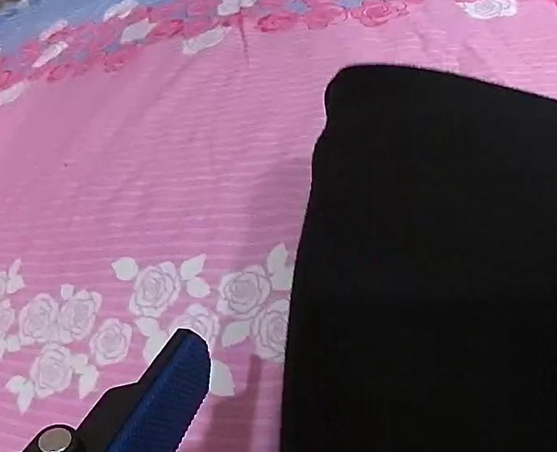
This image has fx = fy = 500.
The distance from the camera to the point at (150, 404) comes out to 9 cm.
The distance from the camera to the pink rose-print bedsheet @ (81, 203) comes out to 25 cm.
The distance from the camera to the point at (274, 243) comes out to 20 cm.
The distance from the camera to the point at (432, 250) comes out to 12 cm.
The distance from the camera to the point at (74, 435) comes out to 8 cm.
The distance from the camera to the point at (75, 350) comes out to 19 cm.
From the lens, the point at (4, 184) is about 29 cm away.
